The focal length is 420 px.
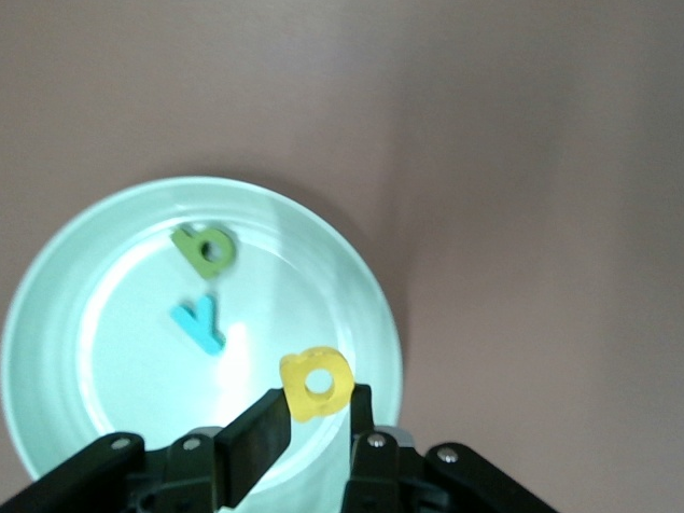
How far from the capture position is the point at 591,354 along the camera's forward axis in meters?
0.23

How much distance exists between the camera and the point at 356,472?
0.10 metres

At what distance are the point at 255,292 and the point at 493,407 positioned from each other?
0.487 ft

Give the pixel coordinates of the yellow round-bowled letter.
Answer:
(316, 387)

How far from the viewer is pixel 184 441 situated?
109 millimetres

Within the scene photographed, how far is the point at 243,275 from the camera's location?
224 mm

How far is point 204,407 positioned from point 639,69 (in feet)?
0.98

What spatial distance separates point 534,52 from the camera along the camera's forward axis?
222 mm

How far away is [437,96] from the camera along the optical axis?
0.733 feet

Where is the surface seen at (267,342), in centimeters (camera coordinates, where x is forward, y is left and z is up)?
(22.6, 4.0, -4.6)

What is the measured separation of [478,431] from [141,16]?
0.29m

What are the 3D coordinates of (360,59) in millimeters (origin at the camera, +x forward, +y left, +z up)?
(222, -10, 105)

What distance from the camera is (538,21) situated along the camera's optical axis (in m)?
0.22

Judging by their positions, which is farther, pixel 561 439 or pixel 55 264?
pixel 561 439

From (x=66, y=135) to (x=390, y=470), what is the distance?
9.28 inches

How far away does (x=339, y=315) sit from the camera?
223 mm
